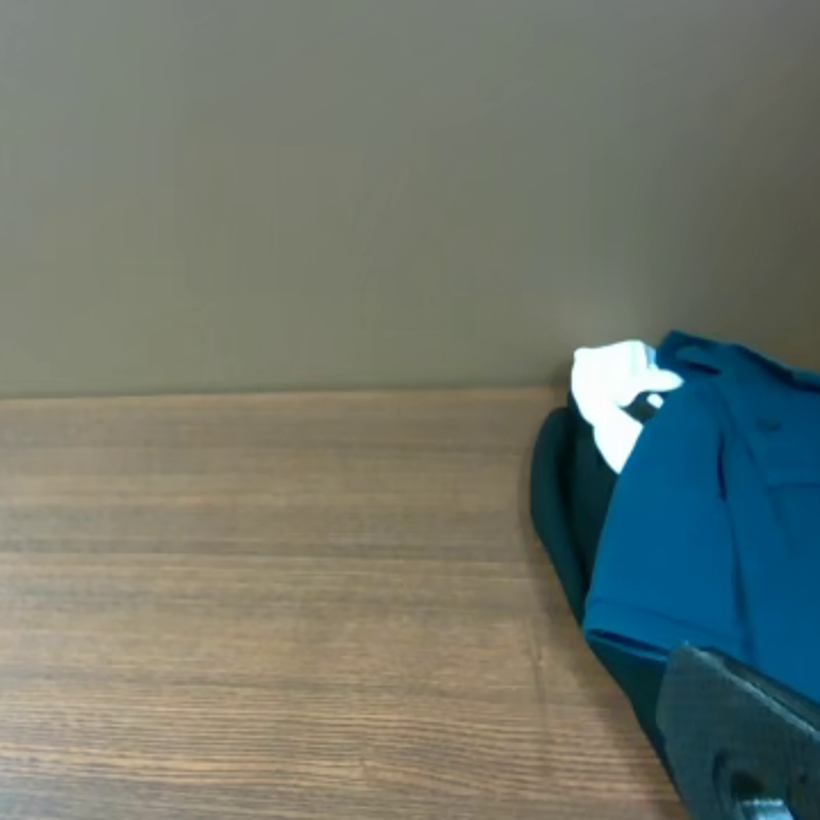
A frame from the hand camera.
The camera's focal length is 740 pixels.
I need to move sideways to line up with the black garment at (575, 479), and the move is 154 mm right.
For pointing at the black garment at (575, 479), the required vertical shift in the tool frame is down.
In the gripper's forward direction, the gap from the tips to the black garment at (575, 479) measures 328 mm.
